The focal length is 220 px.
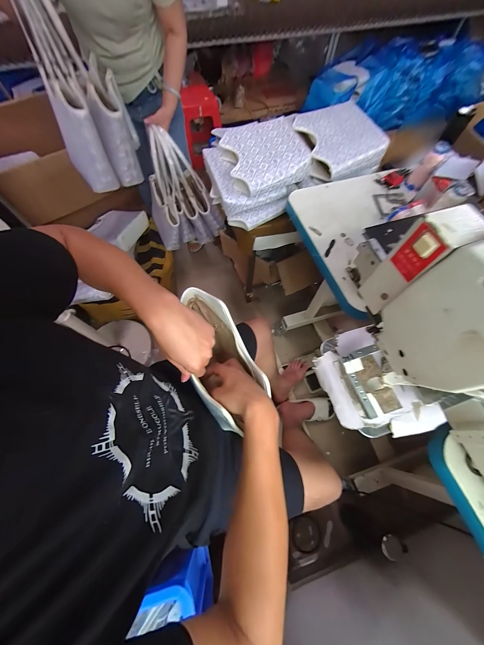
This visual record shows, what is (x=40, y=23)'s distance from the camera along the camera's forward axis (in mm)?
553

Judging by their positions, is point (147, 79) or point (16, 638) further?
point (147, 79)

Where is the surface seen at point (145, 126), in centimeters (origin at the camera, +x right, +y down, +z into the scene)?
(-37.8, -77.3, 88.5)

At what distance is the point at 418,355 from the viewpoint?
247 mm

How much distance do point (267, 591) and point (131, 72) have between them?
137.8 cm

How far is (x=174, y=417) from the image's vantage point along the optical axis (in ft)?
1.221

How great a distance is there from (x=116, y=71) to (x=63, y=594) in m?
1.311

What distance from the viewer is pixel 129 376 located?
32.8 centimetres

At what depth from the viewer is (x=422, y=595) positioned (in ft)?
2.137

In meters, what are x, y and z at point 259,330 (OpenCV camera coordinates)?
(0.059, 0.028, 0.743)

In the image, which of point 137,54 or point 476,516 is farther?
point 137,54

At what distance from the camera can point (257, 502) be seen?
0.274 m

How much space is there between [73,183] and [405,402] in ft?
5.327

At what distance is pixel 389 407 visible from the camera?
0.342 m

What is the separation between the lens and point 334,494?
0.569m

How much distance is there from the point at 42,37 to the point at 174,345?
904 millimetres

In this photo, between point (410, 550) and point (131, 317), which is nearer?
point (410, 550)

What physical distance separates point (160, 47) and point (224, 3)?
4.199 ft

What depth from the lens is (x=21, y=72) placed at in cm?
135.4

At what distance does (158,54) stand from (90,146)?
519 millimetres

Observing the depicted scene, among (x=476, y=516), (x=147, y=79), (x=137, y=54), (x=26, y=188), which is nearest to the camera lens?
(x=476, y=516)

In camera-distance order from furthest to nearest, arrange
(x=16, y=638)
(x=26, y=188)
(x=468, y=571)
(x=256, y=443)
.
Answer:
(x=26, y=188), (x=468, y=571), (x=256, y=443), (x=16, y=638)

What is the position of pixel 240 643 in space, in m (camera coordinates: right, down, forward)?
(-0.001, 0.300, 0.210)
